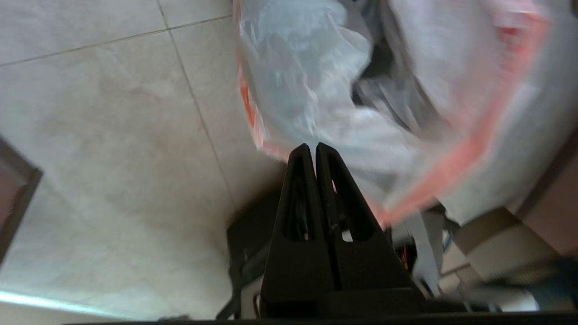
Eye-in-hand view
The distance from the camera to the bag @ x=316, y=81 comes out to 23 cm.
The depth of the surface at x=147, y=212 is 65 cm.
Of the surface at x=63, y=115 and the surface at x=24, y=297, the shallower in depth is the surface at x=63, y=115.
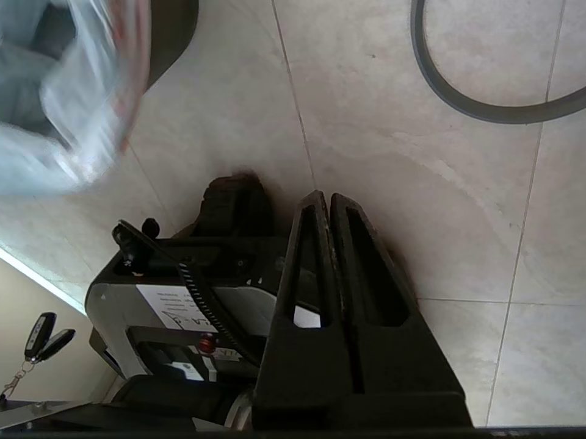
The distance from the camera to the surface at x=158, y=86 comes out to 57 cm.
The depth of the surface at x=169, y=165 is 67 cm.
Of the surface at x=159, y=198 and the surface at x=191, y=271, the shallower in depth is the surface at x=191, y=271.
